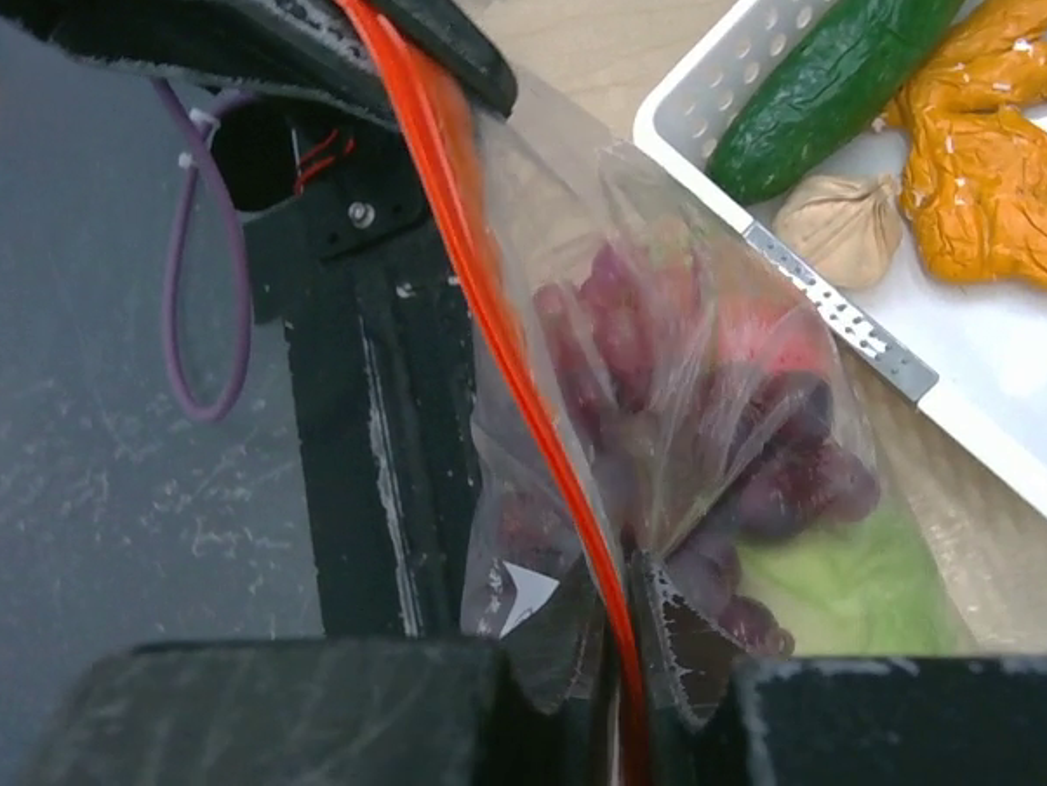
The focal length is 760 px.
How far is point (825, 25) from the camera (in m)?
0.290
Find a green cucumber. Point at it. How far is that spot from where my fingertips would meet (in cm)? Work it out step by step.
Where the fingertips would meet: at (622, 564), depth ≈ 14.6 cm
Green cucumber: at (839, 58), depth ≈ 28.4 cm
Forward = object depth - fingertip depth = 28.4 - 14.6 = 13.8 cm
Right of the fingertips ≈ 8.0 cm
Down from the fingertips ≈ -15.7 cm
Total distance = sqrt(forward^2 + right^2 + down^2) = sqrt(13.8^2 + 8.0^2 + (-15.7)^2) = 22.4 cm
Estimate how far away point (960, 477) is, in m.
0.291
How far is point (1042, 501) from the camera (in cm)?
20.8
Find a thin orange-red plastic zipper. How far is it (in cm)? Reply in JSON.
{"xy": [484, 282], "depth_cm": 9.7}
